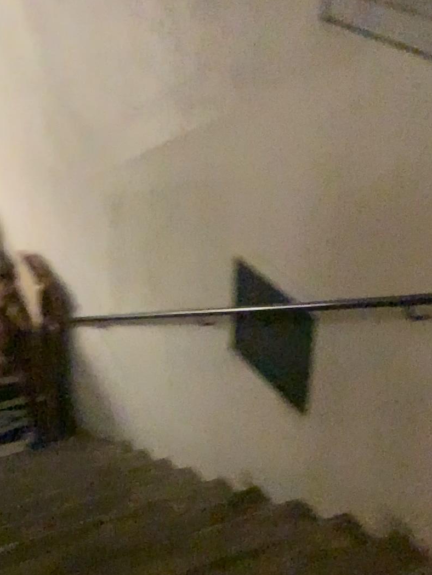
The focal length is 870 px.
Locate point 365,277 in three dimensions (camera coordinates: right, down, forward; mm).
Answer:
(479, -31, 2795)

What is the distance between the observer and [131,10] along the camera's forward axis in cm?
374

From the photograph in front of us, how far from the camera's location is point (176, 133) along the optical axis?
3.65 metres

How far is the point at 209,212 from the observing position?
11.7ft

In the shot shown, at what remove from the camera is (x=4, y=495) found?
4.68m

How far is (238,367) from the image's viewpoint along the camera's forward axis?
3.69 metres

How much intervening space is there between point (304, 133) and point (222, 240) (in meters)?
0.77

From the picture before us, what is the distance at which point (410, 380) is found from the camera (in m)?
2.71

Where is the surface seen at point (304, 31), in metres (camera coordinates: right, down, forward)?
(0.27, -0.79, 2.77)

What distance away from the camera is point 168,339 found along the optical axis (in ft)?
13.9

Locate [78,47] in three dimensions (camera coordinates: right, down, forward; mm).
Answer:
(-674, -1170, 4348)

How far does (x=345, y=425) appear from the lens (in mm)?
3070

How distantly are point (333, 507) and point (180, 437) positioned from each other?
1.23 metres

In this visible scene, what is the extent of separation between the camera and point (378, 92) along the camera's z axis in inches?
100
